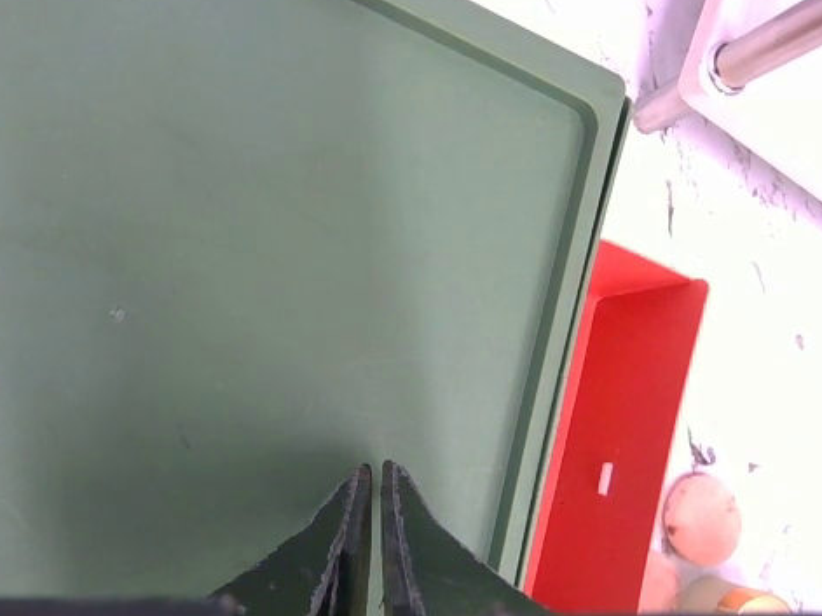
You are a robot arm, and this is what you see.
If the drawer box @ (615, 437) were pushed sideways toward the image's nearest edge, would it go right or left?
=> Right
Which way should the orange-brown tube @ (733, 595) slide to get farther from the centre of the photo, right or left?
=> Right
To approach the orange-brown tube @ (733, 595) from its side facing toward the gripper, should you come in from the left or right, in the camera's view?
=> Left
